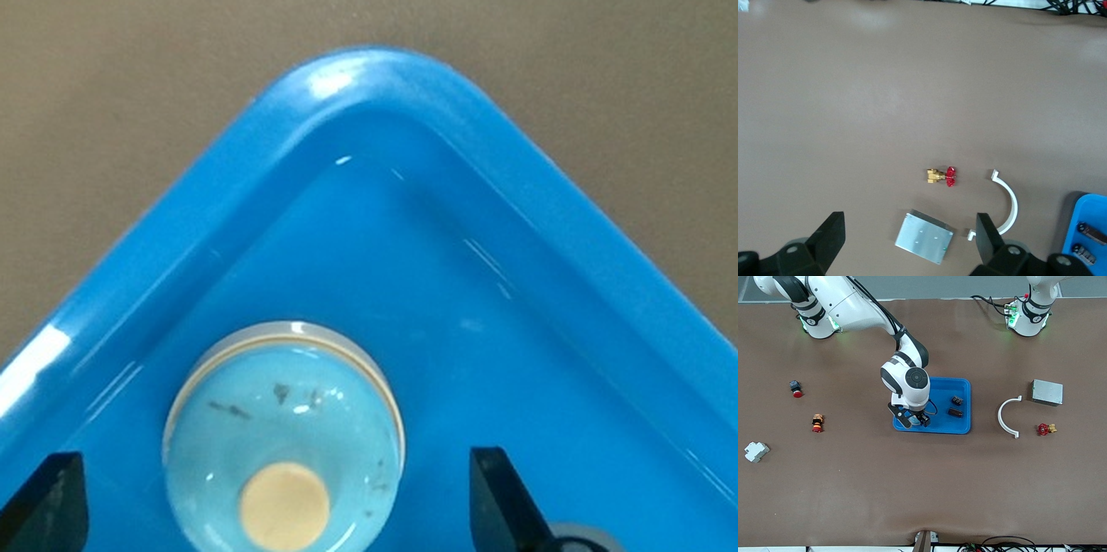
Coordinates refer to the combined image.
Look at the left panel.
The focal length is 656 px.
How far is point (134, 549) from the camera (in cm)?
18.5
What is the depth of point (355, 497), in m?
0.151
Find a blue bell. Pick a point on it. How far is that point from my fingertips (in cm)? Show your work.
Where the fingertips would meet: pixel (277, 461), depth ≈ 16.4 cm
Blue bell: pixel (284, 453), depth ≈ 14.9 cm
Ahead = object depth - fingertip depth = 14.9 - 16.4 = -1.5 cm
Right of the fingertips ≈ 0.3 cm
Down from the fingertips ≈ -0.7 cm
Total distance = √(ahead² + right² + down²) = √((-1.5)² + 0.3² + (-0.7)²) = 1.7 cm
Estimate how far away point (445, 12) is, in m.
0.184
